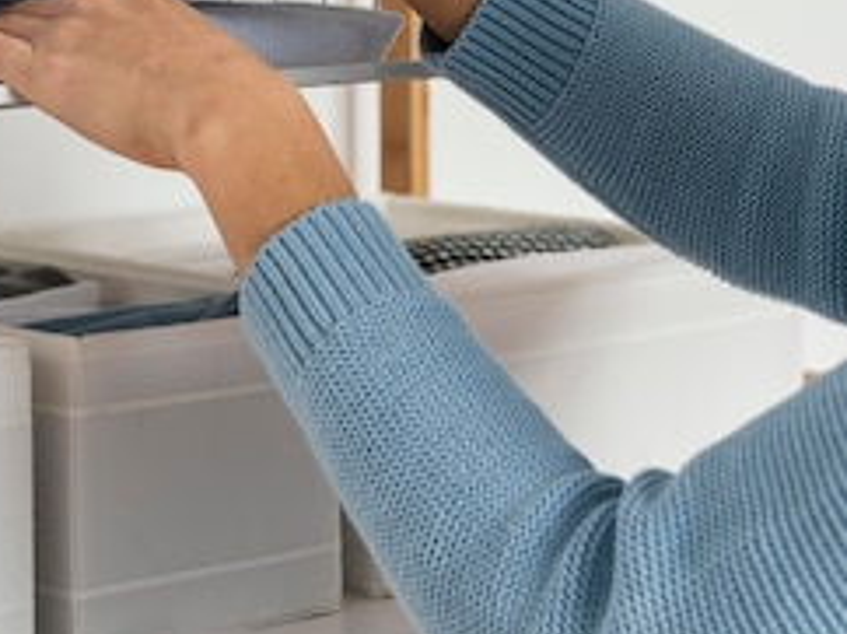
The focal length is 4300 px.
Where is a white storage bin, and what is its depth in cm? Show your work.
Location: (554, 331)
Opposite edges: (8, 239), (799, 380)
Span in the image = √((799 - 8)² + (380 - 239)²) = 803 px
Physical span ≈ 39.5 cm
Depth = focal length · physical span / span in the image = 4300 · 39.5 / 803 = 211.5 cm
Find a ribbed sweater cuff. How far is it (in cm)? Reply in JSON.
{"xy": [523, 33], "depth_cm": 192.0}
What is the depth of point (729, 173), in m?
1.905
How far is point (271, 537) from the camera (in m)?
1.965
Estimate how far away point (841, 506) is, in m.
1.539
